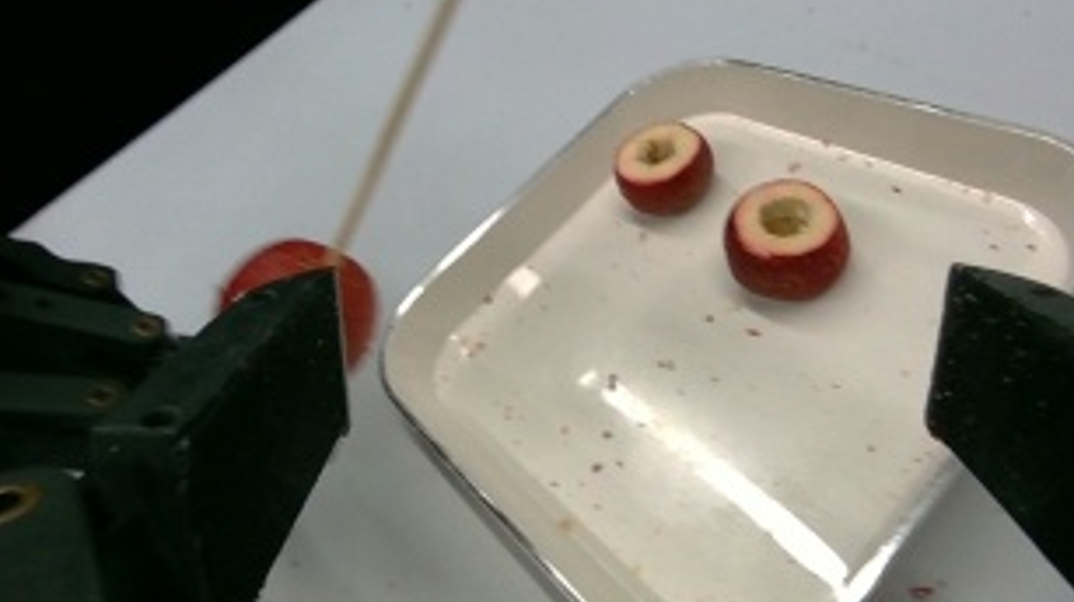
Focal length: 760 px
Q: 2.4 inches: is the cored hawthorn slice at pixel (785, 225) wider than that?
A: nope
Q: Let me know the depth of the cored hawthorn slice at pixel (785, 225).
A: 7.7 inches
